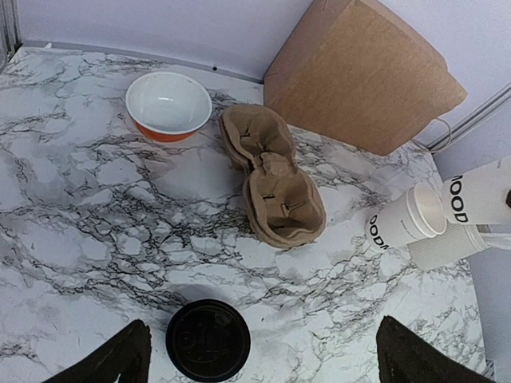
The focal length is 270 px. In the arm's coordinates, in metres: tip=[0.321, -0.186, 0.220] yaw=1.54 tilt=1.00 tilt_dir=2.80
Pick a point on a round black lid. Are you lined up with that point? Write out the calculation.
Round black lid: pixel (208, 335)
Where the gripper would land, going straight down: (182, 330)
Error right in the image ≈ 0.031 m
Error up in the image ≈ -0.003 m
Image right, in the arm's axes = (cos(yaw), sin(yaw)) = (cos(1.54), sin(1.54)) = (0.031, 1.000)
Image up, in the arm's axes = (-sin(yaw), cos(yaw)) = (-1.000, 0.031)
Move = error right × image right + error up × image up = 0.031 × (0.031, 1.000) + (-0.003) × (-1.000, 0.031) = (0.004, 0.031) m
New position = tip + move = (0.321, -0.186) + (0.004, 0.031) = (0.325, -0.155) m
Distance to move = √(0.004² + 0.031²) = 0.031 m
Lined up (within 0.02 m)? 0.031 ≥ 0.02, so no
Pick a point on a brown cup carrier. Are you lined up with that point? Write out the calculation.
Brown cup carrier: pixel (286, 215)
Where the gripper would land, going straight down: (182, 330)
Error right in the image ≈ 0.130 m
Error up in the image ≈ 0.159 m
Image right, in the arm's axes = (cos(yaw), sin(yaw)) = (cos(1.54), sin(1.54)) = (0.031, 1.000)
Image up, in the arm's axes = (-sin(yaw), cos(yaw)) = (-1.000, 0.031)
Move = error right × image right + error up × image up = 0.130 × (0.031, 1.000) + 0.159 × (-1.000, 0.031) = (-0.155, 0.135) m
New position = tip + move = (0.321, -0.186) + (-0.155, 0.135) = (0.166, -0.051) m
Distance to move = √((-0.155)² + 0.135²) = 0.206 m
Lined up (within 0.02 m)? 0.206 ≥ 0.02, so no
